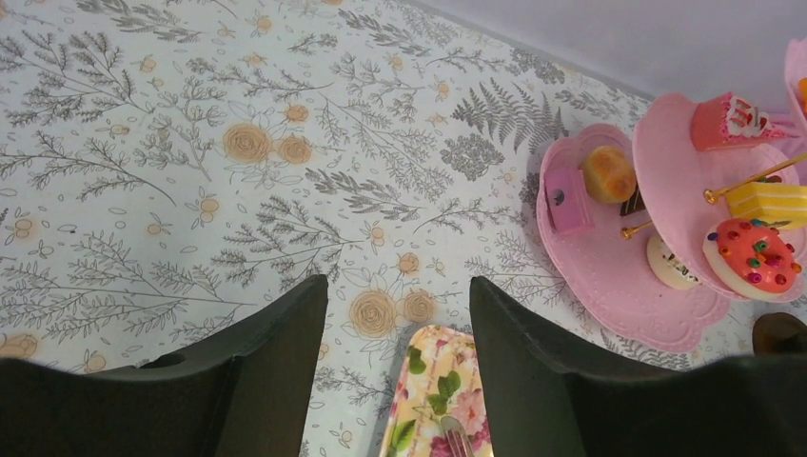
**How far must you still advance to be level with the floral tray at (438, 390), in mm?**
about 32 mm

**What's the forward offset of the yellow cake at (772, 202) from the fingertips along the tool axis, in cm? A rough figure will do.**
about 16 cm

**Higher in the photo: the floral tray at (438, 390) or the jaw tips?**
the jaw tips

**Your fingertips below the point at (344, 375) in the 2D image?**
no

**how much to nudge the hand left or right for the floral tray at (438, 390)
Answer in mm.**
28 mm to the right

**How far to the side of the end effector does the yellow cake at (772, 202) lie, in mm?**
317 mm to the right

